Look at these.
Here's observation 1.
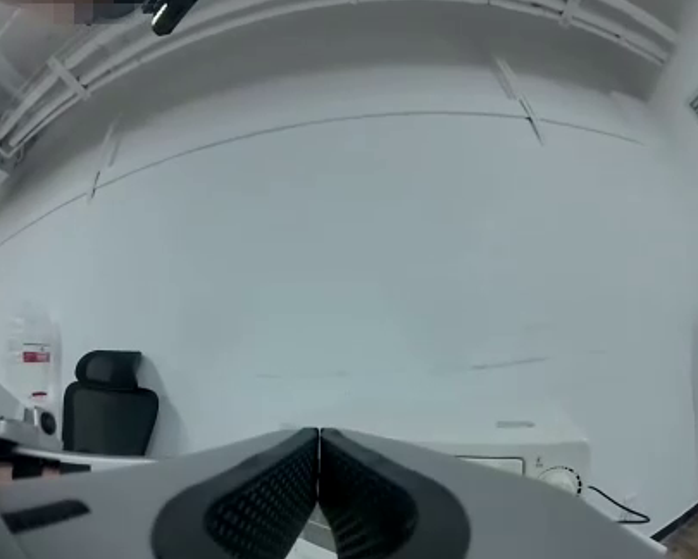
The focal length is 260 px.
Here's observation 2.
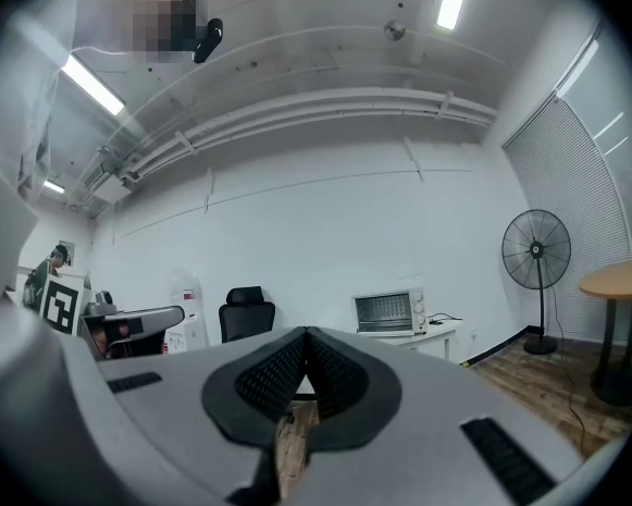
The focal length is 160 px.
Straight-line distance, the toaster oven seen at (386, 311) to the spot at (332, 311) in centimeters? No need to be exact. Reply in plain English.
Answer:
The 3D distance between the toaster oven seen at (386, 311) and the spot at (332, 311) comes to 48 cm.
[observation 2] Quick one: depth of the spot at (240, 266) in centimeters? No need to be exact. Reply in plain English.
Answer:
From where the picture was taken, the spot at (240, 266) is about 155 cm away.
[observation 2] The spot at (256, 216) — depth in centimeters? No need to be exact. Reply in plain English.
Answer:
The image puts the spot at (256, 216) at a depth of 163 cm.
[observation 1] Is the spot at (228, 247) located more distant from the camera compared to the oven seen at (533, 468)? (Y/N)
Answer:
Y
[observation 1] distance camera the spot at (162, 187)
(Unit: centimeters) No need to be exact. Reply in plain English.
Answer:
The camera's distance to the spot at (162, 187) comes out to 110 cm.
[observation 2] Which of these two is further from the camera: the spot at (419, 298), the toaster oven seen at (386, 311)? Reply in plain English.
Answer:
As for the spot at (419, 298) and the toaster oven seen at (386, 311), the farther away is the toaster oven seen at (386, 311).
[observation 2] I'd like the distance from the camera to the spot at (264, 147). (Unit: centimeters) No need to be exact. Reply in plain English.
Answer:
The depth of the spot at (264, 147) is 182 cm.
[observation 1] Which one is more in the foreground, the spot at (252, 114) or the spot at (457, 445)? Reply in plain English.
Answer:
Comparing the spot at (252, 114) and the spot at (457, 445), the smaller distance from the camera belongs to the spot at (457, 445).
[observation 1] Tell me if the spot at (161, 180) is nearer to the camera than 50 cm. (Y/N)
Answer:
N
